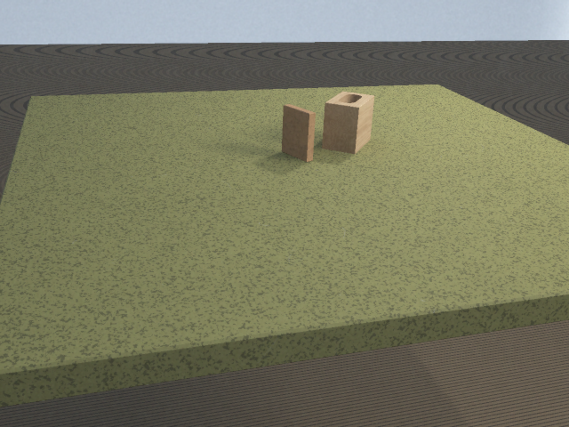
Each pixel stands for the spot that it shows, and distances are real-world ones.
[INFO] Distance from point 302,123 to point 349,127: 2.8 inches
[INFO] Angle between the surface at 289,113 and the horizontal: 89 degrees
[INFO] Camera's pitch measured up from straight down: 65 degrees
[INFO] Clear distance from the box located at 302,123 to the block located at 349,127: 1.7 inches
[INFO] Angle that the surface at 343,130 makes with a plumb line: 0 degrees
